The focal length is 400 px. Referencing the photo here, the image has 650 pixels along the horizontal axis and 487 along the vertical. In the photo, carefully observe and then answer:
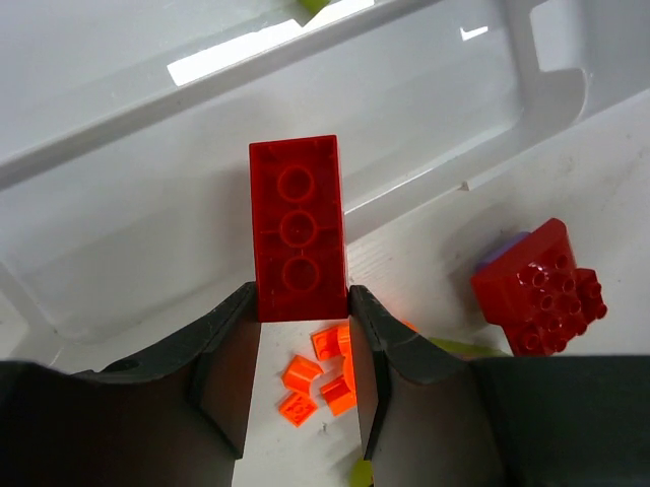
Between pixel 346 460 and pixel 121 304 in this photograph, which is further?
pixel 346 460

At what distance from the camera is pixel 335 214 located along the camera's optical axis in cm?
13.8

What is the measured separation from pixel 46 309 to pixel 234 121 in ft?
0.37

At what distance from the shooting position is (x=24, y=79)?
0.14 m

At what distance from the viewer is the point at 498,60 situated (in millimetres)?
205

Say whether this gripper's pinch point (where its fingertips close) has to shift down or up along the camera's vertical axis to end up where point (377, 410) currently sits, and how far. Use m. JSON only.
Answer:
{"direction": "down", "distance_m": 0.019}

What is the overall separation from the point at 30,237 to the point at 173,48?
9.4 centimetres

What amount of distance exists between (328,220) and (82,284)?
11.0 centimetres

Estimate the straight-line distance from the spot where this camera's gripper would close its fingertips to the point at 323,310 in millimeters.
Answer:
13

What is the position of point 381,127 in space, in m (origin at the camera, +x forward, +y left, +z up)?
(0.193, -0.026, 0.059)

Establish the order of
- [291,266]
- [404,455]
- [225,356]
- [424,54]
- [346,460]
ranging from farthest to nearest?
[346,460] → [424,54] → [291,266] → [225,356] → [404,455]

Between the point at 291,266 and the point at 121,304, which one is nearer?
the point at 291,266

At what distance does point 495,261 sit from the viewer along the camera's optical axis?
0.22 m

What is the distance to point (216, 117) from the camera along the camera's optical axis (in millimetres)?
167

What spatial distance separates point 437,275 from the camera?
0.23m

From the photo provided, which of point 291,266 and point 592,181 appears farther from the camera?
point 592,181

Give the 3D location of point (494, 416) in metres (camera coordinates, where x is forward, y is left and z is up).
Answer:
(0.037, -0.016, -0.016)

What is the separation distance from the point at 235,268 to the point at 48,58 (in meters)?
0.11

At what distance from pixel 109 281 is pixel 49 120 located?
6.7cm

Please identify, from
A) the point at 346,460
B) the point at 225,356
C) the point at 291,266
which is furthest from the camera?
the point at 346,460

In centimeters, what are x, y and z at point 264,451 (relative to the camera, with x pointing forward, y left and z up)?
(22.0, 3.5, -11.3)

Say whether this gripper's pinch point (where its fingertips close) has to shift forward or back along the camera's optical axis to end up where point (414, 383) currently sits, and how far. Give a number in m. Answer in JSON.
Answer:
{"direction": "back", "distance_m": 0.094}

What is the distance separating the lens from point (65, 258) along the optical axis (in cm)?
16.1

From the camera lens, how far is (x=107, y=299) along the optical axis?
171 mm

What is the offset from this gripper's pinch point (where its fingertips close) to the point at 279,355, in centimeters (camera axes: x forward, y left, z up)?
(5.9, 1.9, -4.0)

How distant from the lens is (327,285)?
0.453 feet

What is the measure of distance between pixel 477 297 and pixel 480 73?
0.12 metres
